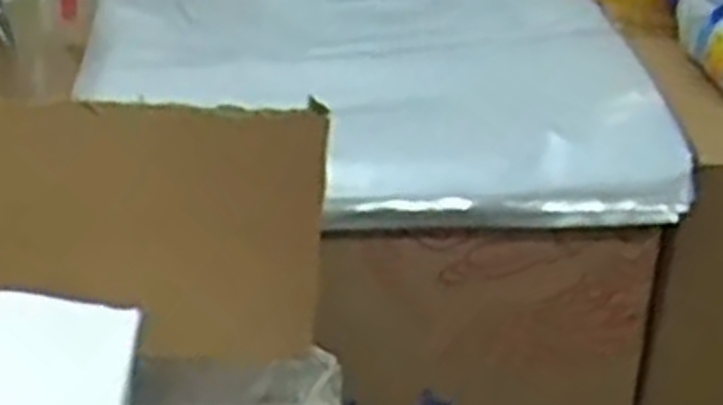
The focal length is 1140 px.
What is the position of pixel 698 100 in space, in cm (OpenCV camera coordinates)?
(19.9, -6.0, 68.7)

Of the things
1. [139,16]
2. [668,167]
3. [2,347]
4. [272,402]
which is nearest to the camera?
[2,347]

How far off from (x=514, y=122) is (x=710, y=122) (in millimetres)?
120

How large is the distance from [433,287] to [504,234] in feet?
0.187

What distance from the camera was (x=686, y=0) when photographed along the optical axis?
0.717 metres

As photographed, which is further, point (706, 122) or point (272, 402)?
point (706, 122)

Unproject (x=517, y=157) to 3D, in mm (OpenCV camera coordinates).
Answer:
(86, -25, 636)

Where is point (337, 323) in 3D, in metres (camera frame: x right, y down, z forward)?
(-0.014, 0.072, 0.676)

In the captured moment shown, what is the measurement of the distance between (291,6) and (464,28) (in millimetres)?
118

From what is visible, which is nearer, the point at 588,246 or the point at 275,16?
the point at 588,246

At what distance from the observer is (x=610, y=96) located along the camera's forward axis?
2.106 ft

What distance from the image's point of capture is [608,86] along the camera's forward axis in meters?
0.650

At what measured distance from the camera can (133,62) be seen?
0.700 m

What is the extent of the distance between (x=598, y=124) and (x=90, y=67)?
0.310 metres

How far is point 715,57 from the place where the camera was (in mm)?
680

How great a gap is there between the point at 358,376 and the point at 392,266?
0.281 feet

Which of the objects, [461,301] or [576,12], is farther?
[576,12]

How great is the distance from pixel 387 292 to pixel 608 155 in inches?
5.80

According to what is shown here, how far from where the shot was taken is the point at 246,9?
30.02 inches

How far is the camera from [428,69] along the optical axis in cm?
69.8

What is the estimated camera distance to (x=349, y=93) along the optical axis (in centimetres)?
68.7

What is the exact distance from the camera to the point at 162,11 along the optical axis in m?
0.761

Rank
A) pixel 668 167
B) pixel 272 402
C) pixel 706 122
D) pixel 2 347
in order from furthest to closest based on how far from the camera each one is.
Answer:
1. pixel 706 122
2. pixel 668 167
3. pixel 272 402
4. pixel 2 347
